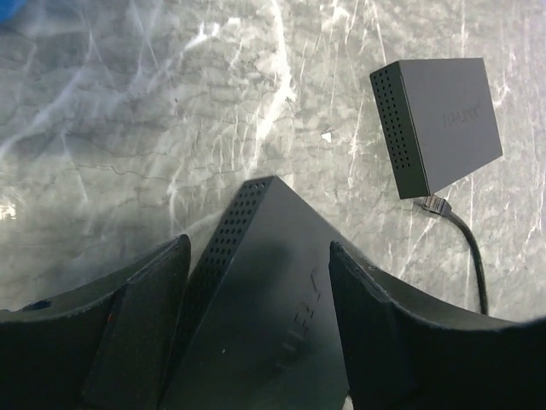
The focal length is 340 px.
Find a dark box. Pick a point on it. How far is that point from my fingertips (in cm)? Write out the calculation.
Where the fingertips would meet: pixel (258, 247), depth ≈ 14.9 cm
Dark box: pixel (435, 104), depth ≈ 25.8 cm
Forward = object depth - fingertip depth = 25.8 - 14.9 = 10.9 cm
Right of the fingertips ≈ 13.3 cm
Down from the fingertips ≈ -9.7 cm
Straight-line distance = √(forward² + right² + down²) = √(10.9² + 13.3² + (-9.7)²) = 19.7 cm
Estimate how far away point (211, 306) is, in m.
0.131
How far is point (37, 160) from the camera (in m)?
0.123
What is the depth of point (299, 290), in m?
0.160
